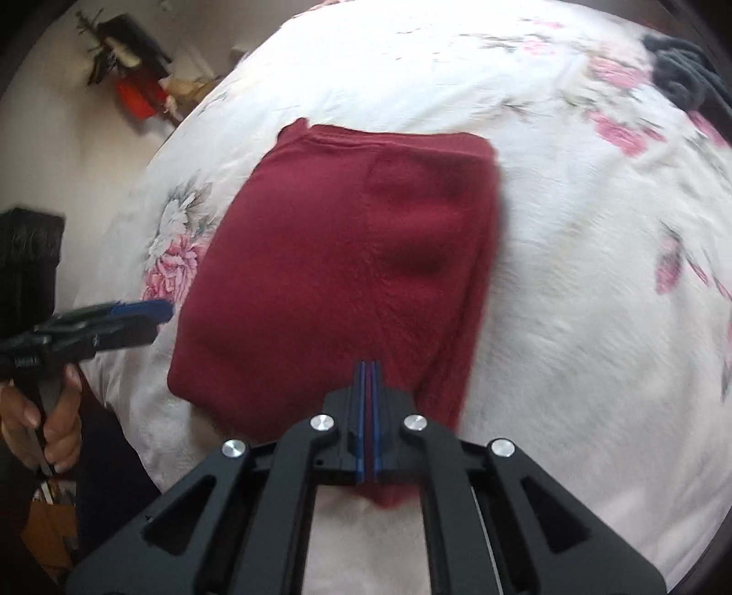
[request] As seen in the photo, which lies farther from the camera: the surface at (413, 350) or the surface at (201, 371)? Format: JSON
[reply] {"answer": "surface at (201, 371)"}
[request] How do the surface at (287, 273) and the surface at (240, 134) compare, which is closer to the camera? Format: JSON
[reply] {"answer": "surface at (287, 273)"}
[request] From the camera, how far is the surface at (317, 148) (centimetres)? No need to be exact. Format: JSON
[reply] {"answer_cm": 24}
[request] Camera-to-surface at (138, 265) range (centimetres)? No need to be exact. Format: JSON
[reply] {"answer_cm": 35}
[request] Check: the surface at (497, 459) nearer than 4.1cm to camera? Format: JSON
[reply] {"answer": false}
[request] How far is the surface at (240, 134) located from the surface at (201, 371) (centimetres)? No need to be exact. Format: JSON
[reply] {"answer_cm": 42}
